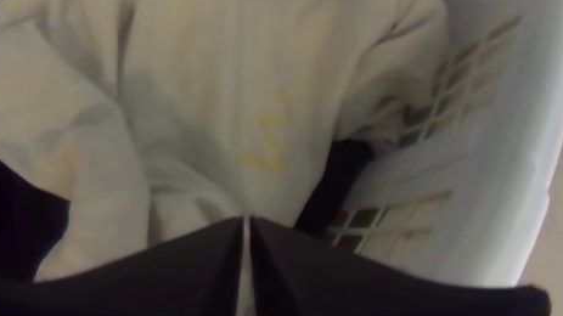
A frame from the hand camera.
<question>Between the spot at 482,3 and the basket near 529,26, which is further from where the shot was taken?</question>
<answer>the spot at 482,3</answer>
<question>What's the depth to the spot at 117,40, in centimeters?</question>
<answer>24.9 cm</answer>
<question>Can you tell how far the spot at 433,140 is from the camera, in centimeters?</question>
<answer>24.6 cm</answer>
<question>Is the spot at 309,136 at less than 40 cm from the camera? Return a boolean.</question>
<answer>true</answer>
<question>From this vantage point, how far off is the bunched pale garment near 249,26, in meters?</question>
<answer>0.252 m</answer>
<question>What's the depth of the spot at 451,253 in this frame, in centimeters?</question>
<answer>14.4 cm</answer>
